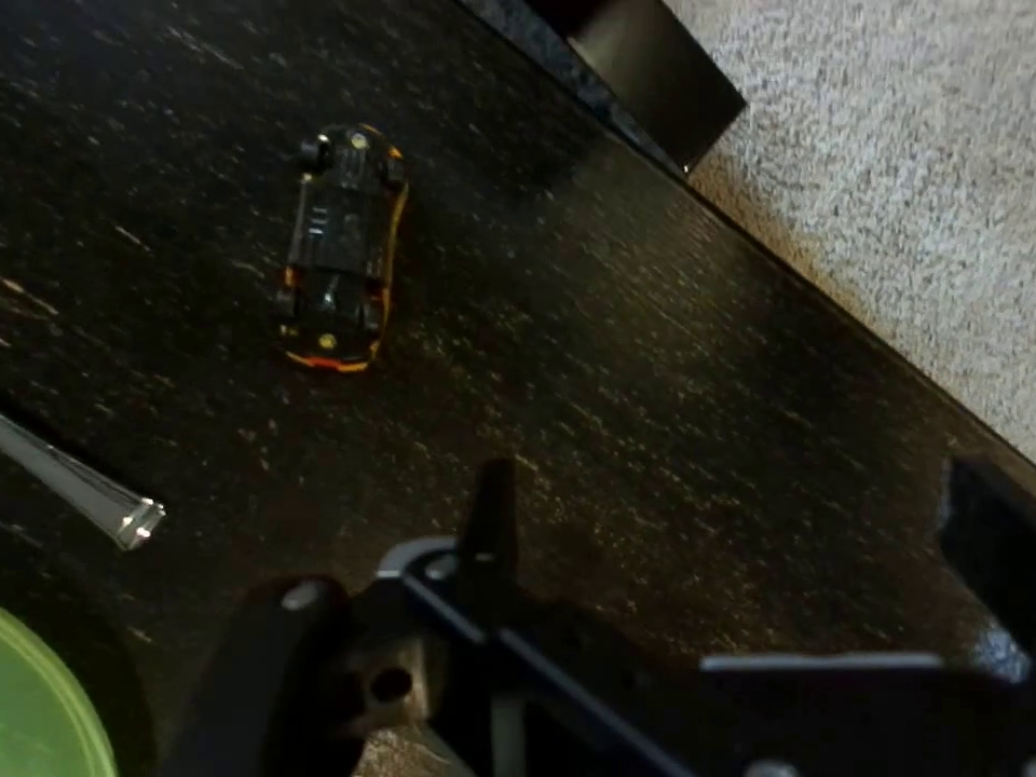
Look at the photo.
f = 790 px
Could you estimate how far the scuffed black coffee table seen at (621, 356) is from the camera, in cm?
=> About 27.1cm
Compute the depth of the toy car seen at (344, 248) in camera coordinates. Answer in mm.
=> About 235mm
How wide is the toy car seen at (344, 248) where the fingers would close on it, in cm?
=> About 3.0cm
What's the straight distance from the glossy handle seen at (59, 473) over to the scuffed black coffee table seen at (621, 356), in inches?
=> About 7.0in
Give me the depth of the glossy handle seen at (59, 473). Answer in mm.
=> About 241mm
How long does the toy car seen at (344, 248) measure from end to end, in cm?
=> About 7.5cm
